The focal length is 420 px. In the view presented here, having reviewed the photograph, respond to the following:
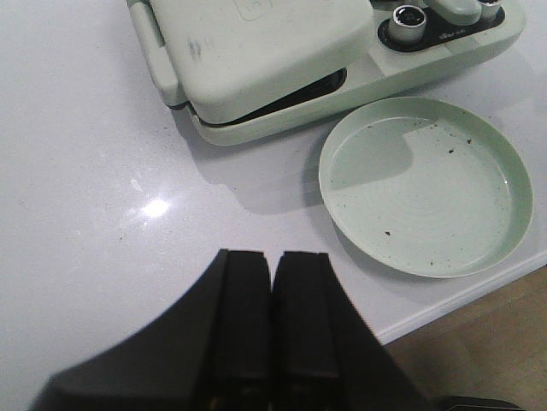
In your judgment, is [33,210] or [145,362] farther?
[33,210]

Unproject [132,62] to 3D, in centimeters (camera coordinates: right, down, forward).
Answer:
(-16.1, -14.1, 48.0)

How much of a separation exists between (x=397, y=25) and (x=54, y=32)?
0.397 m

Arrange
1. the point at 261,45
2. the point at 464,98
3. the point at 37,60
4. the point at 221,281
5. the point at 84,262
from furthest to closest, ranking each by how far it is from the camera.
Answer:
1. the point at 37,60
2. the point at 464,98
3. the point at 84,262
4. the point at 261,45
5. the point at 221,281

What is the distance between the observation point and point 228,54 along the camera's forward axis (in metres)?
0.335

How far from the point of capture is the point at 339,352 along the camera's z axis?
0.076 metres

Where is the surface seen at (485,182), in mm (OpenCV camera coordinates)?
(194, -3, 387)

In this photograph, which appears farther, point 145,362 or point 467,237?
point 467,237

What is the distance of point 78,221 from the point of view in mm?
379

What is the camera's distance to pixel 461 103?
441 mm

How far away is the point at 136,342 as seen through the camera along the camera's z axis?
0.073 metres

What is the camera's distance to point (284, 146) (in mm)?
418

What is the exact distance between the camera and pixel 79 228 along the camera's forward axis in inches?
14.78

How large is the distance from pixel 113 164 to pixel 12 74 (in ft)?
0.596

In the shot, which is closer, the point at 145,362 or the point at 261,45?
the point at 145,362

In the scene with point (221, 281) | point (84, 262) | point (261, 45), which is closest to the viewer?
point (221, 281)

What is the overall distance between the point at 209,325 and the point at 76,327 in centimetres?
30.5

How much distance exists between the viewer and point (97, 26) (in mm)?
511

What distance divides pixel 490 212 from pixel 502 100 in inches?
5.54

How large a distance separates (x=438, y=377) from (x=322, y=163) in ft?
2.921

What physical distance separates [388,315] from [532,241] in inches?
5.69

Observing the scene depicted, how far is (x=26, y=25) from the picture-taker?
514 mm

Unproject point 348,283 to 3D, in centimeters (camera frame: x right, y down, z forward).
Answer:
(6.2, 8.1, 34.9)
